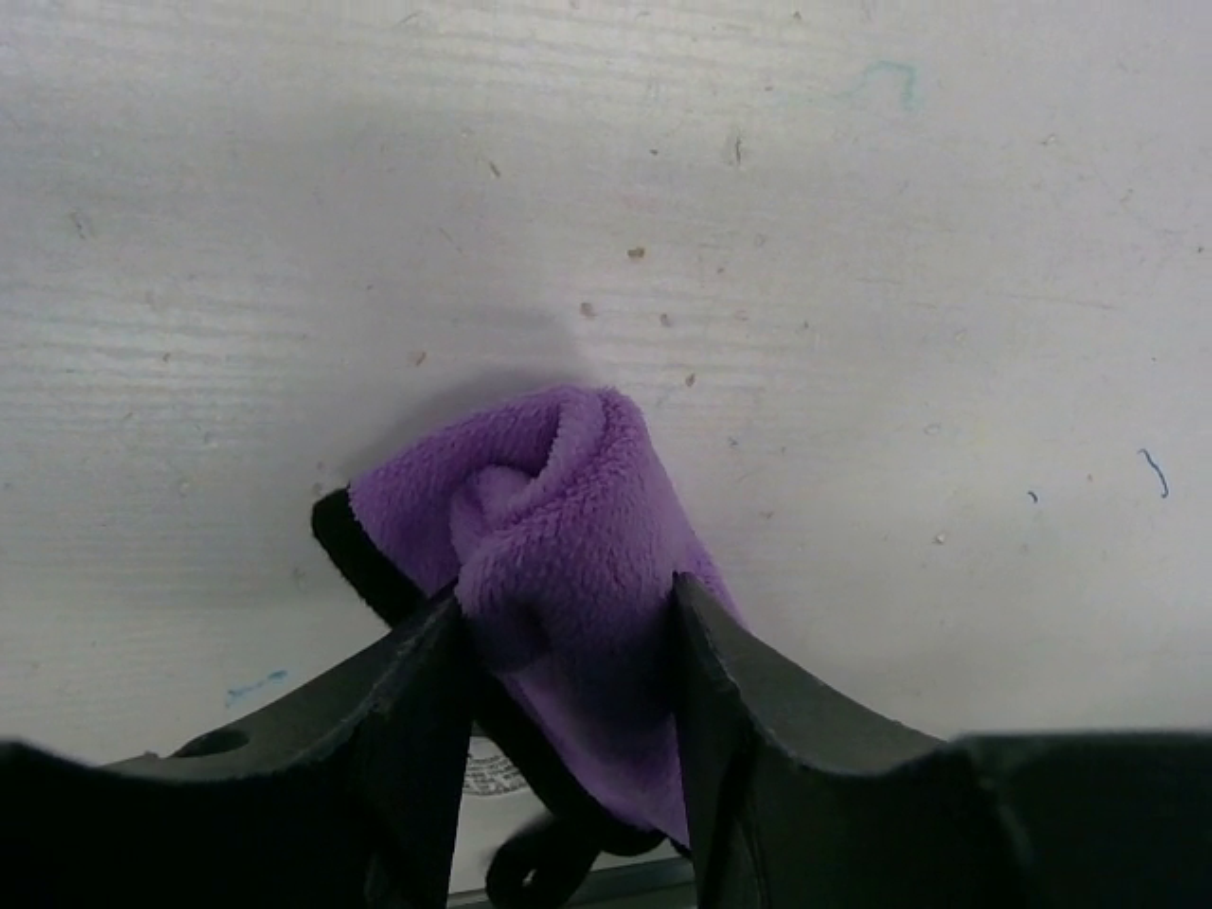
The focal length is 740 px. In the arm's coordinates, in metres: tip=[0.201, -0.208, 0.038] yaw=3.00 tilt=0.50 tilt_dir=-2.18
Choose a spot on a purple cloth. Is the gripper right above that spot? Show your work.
Purple cloth: at (540, 500)
Going straight down, the gripper lands at: (577, 582)
Error right in the image ≈ -0.009 m
Error up in the image ≈ 0.026 m
Image right, in the arm's axes = (cos(yaw), sin(yaw)) = (cos(3.00), sin(3.00)) = (-0.990, 0.141)
Image up, in the arm's axes = (-sin(yaw), cos(yaw)) = (-0.141, -0.990)
Move = error right × image right + error up × image up = -0.009 × (-0.990, 0.141) + 0.026 × (-0.141, -0.990) = (0.005, -0.027) m
New position = tip + move = (0.201, -0.208) + (0.005, -0.027) = (0.206, -0.235) m
Distance to move = √(0.005² + (-0.027)²) = 0.027 m
Lined up (within 0.02 m)? 0.027 ≥ 0.02, so no
